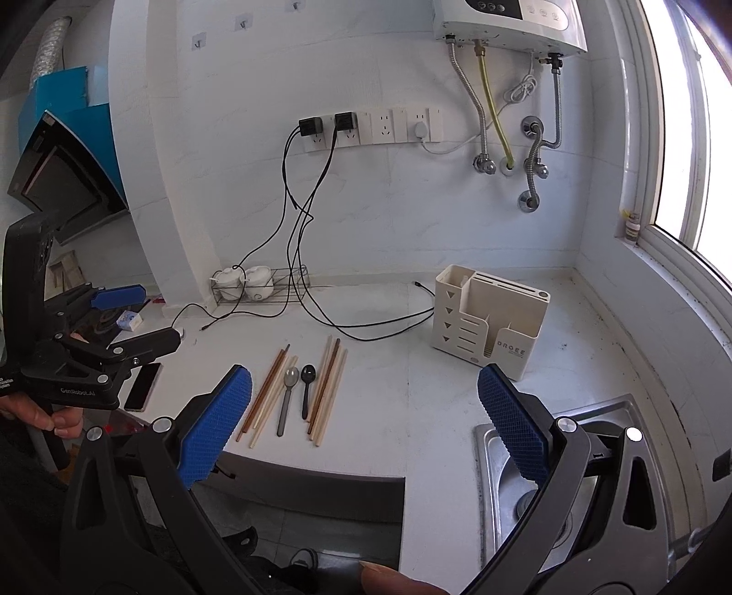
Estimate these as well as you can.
### What distance is point (x=457, y=145) from the camera at? Measure in cm.
60.0 cm

### how far away is point (x=293, y=490) from the camera in this shot
Measure in cm.
54.8 cm

### What's the distance from my viewpoint to point (x=483, y=504)? Measure in cm.
29.2 cm

### Say the depth of point (x=402, y=375). Measure in cm.
53.7 cm

### Find the distance between point (x=293, y=490) and point (x=457, y=145). Measure in cm.
93.8 cm

### Say the depth of point (x=466, y=343). Measure in cm.
51.6 cm

### Tell me how far it is between point (x=402, y=375) and point (x=483, y=504). Measure in cm.
30.0 cm

### Please report the distance between the lens and point (x=387, y=73). Measure in cm.
52.3 cm

